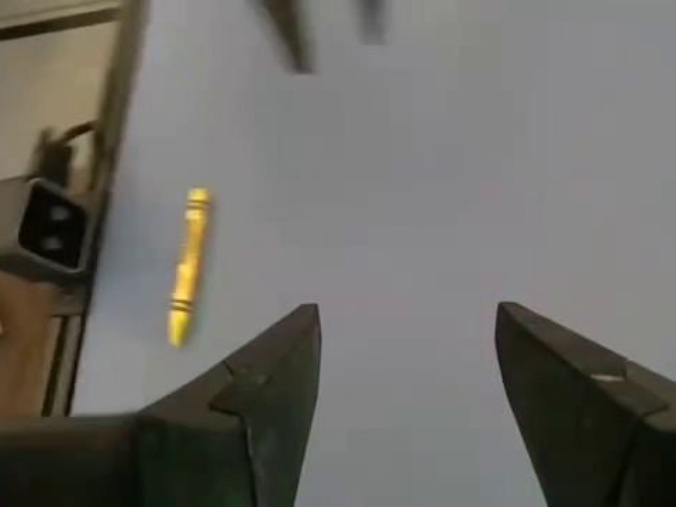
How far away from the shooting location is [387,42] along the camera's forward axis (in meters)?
0.296

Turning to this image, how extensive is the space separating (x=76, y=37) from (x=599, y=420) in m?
1.980

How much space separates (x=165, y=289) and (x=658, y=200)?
268 mm

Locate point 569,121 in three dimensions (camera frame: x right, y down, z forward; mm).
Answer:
(130, -74, 247)

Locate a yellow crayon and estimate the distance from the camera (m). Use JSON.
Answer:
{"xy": [188, 265], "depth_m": 0.261}

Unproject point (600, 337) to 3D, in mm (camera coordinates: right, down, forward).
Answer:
(122, 39, 206)

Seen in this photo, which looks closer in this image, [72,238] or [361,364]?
[361,364]

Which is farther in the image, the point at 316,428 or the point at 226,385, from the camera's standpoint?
the point at 316,428

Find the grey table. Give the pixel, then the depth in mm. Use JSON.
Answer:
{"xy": [551, 169], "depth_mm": 240}

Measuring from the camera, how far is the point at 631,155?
23.2cm

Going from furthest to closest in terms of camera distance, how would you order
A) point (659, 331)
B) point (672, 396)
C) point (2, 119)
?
1. point (2, 119)
2. point (659, 331)
3. point (672, 396)

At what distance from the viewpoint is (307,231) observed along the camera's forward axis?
260mm

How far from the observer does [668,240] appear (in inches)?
8.41

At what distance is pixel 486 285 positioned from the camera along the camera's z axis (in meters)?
0.226

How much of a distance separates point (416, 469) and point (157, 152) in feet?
0.804

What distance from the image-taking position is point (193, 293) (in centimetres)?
26.1

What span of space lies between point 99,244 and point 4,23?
1.992m

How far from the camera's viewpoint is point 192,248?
26.6cm

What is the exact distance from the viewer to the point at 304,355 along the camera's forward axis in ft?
0.284
